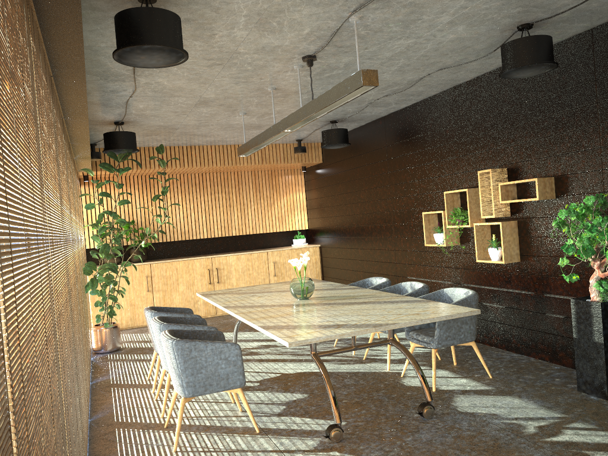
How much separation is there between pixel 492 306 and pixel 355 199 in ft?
12.9

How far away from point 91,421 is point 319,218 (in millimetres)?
7261

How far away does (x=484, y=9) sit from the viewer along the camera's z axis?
4.44 m

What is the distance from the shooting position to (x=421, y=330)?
5868 mm

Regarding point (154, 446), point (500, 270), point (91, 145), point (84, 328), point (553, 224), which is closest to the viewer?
point (154, 446)

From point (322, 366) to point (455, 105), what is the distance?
4.27 m

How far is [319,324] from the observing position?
4.59 meters

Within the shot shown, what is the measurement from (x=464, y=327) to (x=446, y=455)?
1.80 meters

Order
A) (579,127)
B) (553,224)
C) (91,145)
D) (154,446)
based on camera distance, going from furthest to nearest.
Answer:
(91,145), (579,127), (553,224), (154,446)

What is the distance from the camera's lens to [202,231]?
1152 cm

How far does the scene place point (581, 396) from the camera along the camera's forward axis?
488 cm

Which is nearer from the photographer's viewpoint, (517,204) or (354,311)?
(354,311)

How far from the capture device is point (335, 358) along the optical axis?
6.91m

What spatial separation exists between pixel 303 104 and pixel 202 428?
456cm

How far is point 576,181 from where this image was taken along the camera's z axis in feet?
18.0

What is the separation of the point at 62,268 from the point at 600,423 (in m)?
4.29

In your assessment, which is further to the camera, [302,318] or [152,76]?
[152,76]

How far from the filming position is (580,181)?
17.8 feet

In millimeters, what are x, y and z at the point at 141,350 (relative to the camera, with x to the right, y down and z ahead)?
(-2601, 1947, 8402)

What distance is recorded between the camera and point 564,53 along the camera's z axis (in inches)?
215

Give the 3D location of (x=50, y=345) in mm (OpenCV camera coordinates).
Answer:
(-1080, 502, 2245)

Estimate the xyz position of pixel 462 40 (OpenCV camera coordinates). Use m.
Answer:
(1.58, -1.86, 5.23)

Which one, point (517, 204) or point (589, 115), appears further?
point (517, 204)
